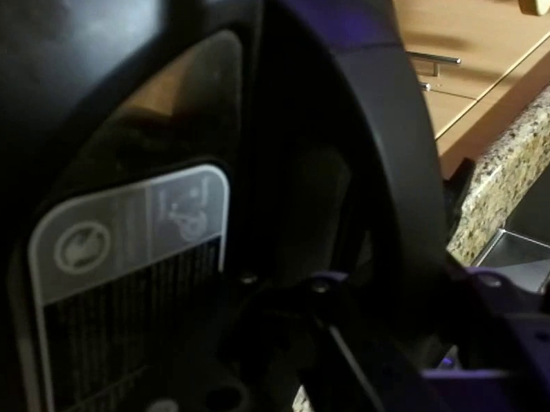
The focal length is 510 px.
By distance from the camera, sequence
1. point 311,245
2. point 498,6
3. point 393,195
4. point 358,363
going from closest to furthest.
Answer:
1. point 358,363
2. point 393,195
3. point 311,245
4. point 498,6

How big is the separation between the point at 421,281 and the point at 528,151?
482mm

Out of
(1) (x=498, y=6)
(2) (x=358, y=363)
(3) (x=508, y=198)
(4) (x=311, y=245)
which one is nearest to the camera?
(2) (x=358, y=363)

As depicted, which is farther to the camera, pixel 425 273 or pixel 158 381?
pixel 425 273

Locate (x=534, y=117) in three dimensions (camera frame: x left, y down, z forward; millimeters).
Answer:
(-292, -99, 549)

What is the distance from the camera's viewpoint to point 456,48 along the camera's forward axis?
0.80 metres

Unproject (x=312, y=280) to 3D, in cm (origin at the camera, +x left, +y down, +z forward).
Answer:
(-1.0, 1.9, 12.9)

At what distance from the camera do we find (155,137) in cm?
12.0

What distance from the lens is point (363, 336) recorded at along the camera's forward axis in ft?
0.32

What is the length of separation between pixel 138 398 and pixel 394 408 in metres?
0.04

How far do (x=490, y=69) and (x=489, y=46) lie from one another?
0.268 ft

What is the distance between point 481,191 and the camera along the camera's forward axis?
18.95 inches

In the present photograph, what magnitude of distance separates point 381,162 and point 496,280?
45mm

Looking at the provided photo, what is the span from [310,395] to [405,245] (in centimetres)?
4.3

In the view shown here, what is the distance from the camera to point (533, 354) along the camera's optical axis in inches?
3.59

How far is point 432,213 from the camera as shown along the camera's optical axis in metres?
0.13

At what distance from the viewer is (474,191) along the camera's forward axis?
0.48 metres

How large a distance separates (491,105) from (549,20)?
322mm

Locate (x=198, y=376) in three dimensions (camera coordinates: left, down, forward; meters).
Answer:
(0.014, 0.032, 0.095)

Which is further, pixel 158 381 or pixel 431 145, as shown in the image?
pixel 431 145

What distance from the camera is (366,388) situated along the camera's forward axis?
0.08 metres

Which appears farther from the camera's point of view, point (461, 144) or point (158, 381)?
point (461, 144)

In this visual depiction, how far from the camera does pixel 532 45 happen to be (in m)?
0.76
